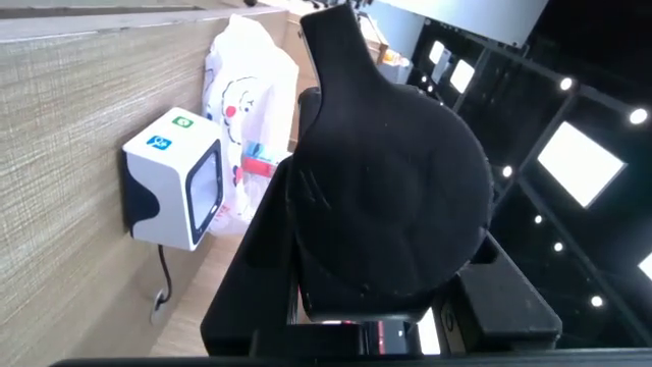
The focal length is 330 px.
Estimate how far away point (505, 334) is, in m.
0.066
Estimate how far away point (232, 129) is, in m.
0.399
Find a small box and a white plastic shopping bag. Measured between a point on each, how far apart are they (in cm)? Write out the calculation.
Small box: at (170, 154), depth ≈ 28.6 cm
White plastic shopping bag: at (252, 70), depth ≈ 41.6 cm
Gap in the image plane ≈ 12.3 cm
Depth gap = 41.6 - 28.6 = 13.0 cm
Straight-line distance = √(gap in the image plane² + depth gap²) = √(12.3² + 13.0²) = 17.9 cm
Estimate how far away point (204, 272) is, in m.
0.662
